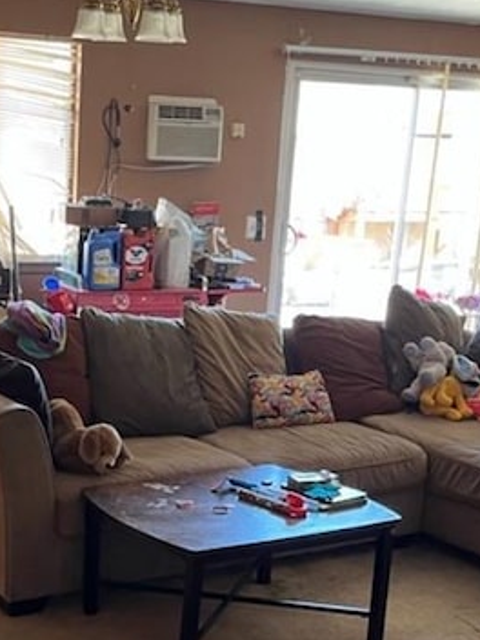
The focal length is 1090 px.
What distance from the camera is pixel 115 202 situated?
19.2ft

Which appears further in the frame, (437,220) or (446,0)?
(437,220)

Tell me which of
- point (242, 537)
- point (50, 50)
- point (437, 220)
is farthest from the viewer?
point (437, 220)

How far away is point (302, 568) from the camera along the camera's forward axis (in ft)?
13.2

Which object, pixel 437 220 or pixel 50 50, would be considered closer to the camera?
pixel 50 50

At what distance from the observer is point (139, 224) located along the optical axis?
573 cm

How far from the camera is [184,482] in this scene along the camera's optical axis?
142 inches

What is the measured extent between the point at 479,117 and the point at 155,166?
248cm

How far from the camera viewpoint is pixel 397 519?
11.0ft

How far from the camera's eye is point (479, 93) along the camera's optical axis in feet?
25.3

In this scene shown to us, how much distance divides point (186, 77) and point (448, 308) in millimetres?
2317

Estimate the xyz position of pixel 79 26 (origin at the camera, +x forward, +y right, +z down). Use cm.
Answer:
(324, -47, -83)

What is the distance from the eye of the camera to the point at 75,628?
10.9 feet

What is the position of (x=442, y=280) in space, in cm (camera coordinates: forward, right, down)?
(783, 137, -24)

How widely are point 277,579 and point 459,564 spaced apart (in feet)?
2.50

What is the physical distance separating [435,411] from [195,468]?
132 cm

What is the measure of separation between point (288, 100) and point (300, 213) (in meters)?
0.73

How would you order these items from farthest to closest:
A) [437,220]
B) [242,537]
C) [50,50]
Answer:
1. [437,220]
2. [50,50]
3. [242,537]

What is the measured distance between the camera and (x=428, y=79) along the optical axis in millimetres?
7457

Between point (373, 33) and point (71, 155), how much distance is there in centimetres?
211

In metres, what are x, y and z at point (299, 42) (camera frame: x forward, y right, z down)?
(6.86, 0.33, -1.61)

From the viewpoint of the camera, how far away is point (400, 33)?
285 inches
